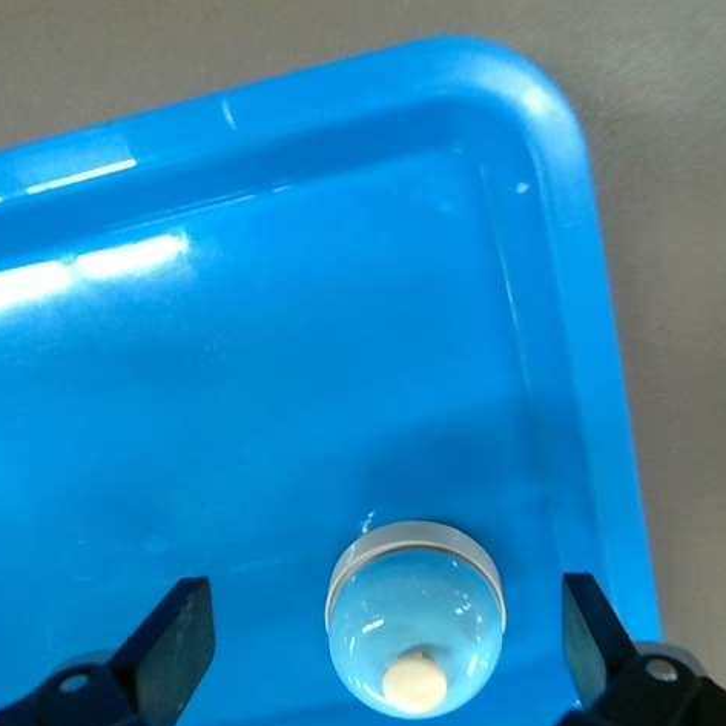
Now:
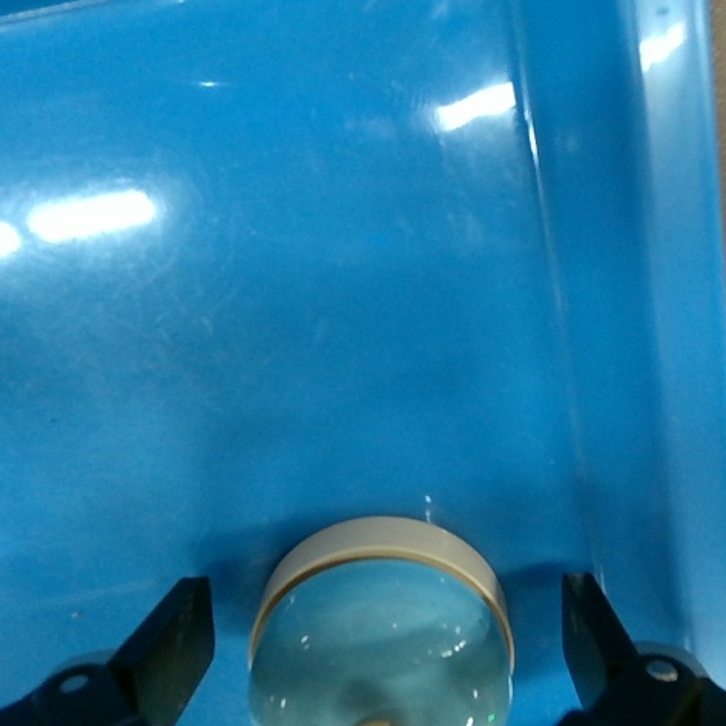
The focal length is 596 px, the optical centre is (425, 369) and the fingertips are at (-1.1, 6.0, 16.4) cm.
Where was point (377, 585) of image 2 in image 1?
[410, 568]
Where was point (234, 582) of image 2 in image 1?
[311, 568]
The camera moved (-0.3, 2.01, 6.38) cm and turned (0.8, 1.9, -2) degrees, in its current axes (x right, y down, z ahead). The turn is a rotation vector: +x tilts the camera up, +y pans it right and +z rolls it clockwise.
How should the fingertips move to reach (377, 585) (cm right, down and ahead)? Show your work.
In image 1: (410, 568)
Lens distortion: small
Without the rotation = (410, 568) rotated by (-0.8, -1.9, 2) degrees = (383, 577)
Parallax in y = 577 - 585 = -8 px, too small to triangulate
Depth by eye: about 12.9 cm
Right of the camera = (x - centre x) * depth / focal length = (377 - 425) * 12.9 / 596 = -1.0 cm
Down from the camera = (y - centre y) * depth / focal length = (585 - 369) * 12.9 / 596 = 4.7 cm
Offset = (right, down, depth) - fingertips = (-1.0, 4.7, 12.9) - (-1.1, 6.0, 16.4) = (0.1, -1.3, -3.5) cm
Between the fingers? maybe
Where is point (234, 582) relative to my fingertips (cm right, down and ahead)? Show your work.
In image 1: (311, 568)
Lens distortion: small
Without the rotation = (311, 568) rotated by (-0.8, -1.9, 2) degrees = (283, 574)
Parallax in x = 283 - 234 = 49 px
Pixels from centre = 283 - 425 = -142 px
Depth = (focal length * move right - pixels from centre * move ahead) / parallax = (596 * (-0.3) - (-142) * 6.38) / 49 = (-178.8 - (-905.96)) / 49 = 727.16 / 49 = 14.8 cm
Right of the camera = (x - centre x) * depth / focal length = (234 - 425) * 14.8 / 596 = -4.7 cm
Down from the camera = (y - centre y) * depth / focal length = (582 - 369) * 14.8 / 596 = 5.3 cm
Offset = (right, down, depth) - fingertips = (-4.7, 5.3, 14.8) - (-1.1, 6.0, 16.4) = (-3.6, -0.7, -1.6) cm
Between the fingers? maybe
